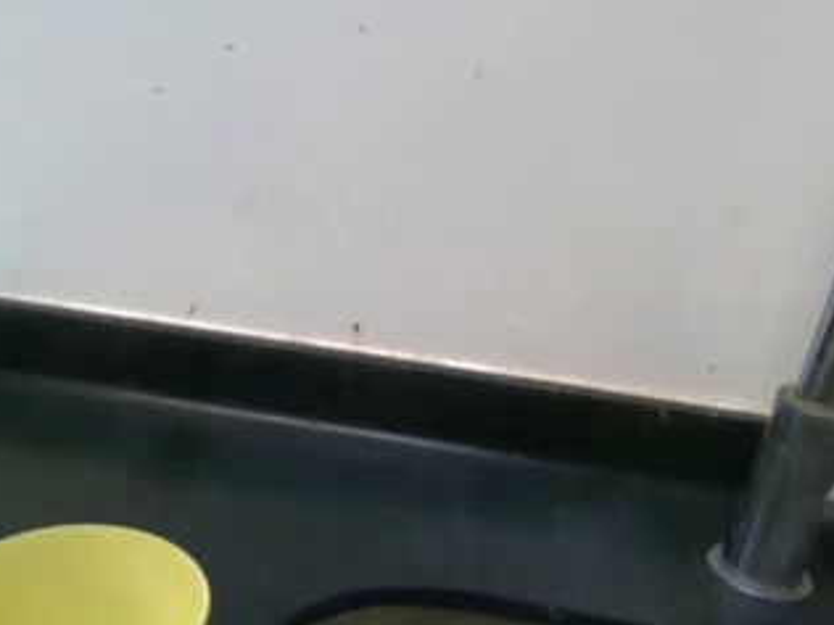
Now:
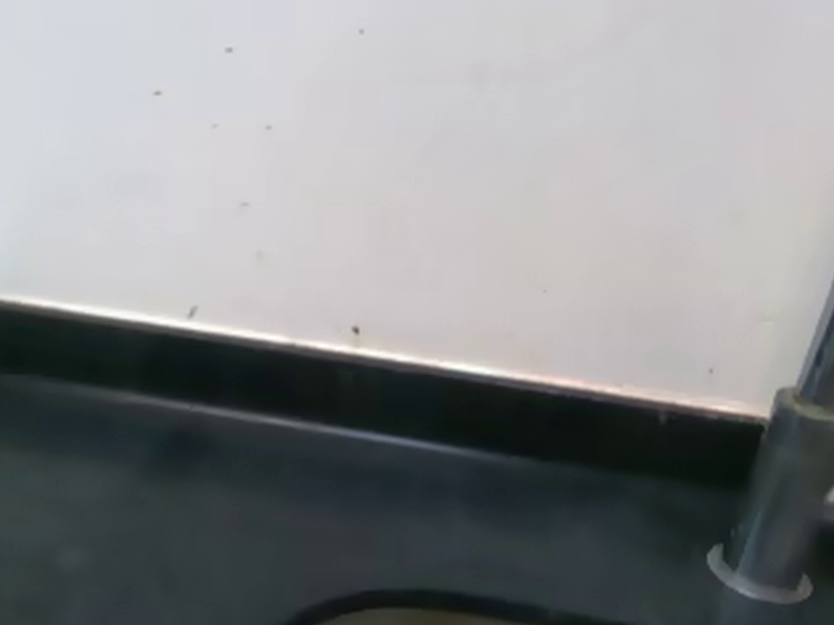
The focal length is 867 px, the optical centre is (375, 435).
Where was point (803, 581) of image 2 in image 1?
[805, 579]
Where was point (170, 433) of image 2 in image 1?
[170, 431]
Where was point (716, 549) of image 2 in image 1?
[717, 547]
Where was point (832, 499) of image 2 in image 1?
[833, 497]
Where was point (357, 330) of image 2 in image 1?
[358, 328]
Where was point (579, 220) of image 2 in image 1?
[580, 217]
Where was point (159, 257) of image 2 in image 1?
[159, 254]
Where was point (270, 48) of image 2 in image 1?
[270, 45]
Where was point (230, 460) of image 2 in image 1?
[231, 458]
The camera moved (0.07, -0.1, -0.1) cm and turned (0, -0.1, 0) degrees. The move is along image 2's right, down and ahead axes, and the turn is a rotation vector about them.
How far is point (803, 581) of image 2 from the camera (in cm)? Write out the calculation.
Match in image 1: (805, 579)
Lens distortion: small
Without the rotation = (805, 579) rotated by (0, 0.1, 0) degrees = (807, 579)
Disparity in x = 807 − 803 = 4 px, too small to triangulate
Depth by eye ≈ 41.9 cm
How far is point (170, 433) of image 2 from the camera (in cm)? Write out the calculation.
Match in image 1: (170, 431)
Lens distortion: small
Without the rotation = (170, 431) rotated by (0, 0.1, 0) degrees = (172, 431)
Disparity in x = 172 − 170 = 2 px, too small to triangulate
Depth by eye ≈ 49.4 cm
